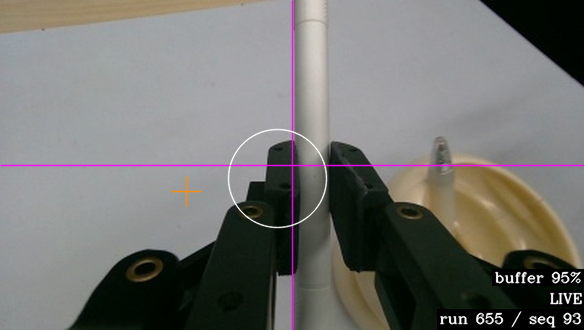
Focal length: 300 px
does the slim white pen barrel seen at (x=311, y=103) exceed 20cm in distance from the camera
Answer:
No
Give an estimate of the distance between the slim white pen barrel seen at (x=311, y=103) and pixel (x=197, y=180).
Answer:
16.0cm
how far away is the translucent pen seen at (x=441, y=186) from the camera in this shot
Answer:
13.9cm
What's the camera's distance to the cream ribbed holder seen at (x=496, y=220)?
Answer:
18.0cm
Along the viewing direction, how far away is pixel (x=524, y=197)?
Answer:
16.1cm
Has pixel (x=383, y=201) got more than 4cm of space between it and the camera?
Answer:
Yes
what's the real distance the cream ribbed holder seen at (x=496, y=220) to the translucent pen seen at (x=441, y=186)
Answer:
7.2cm
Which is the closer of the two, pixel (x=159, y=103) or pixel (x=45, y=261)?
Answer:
Pixel (x=45, y=261)
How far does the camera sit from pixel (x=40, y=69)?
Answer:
24.9cm
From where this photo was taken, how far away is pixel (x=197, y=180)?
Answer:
22.8cm
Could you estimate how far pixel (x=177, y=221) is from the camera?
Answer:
20.9cm
